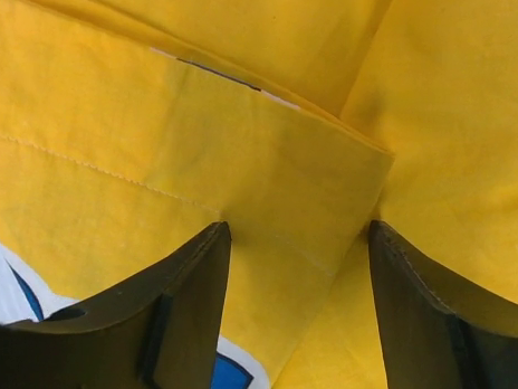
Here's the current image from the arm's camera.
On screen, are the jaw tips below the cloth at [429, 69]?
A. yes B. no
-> A
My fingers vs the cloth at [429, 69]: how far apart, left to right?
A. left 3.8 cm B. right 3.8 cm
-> B
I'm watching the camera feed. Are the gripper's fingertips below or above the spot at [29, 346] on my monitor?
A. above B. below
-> A
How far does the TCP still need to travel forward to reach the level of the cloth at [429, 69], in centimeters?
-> 2.4 cm
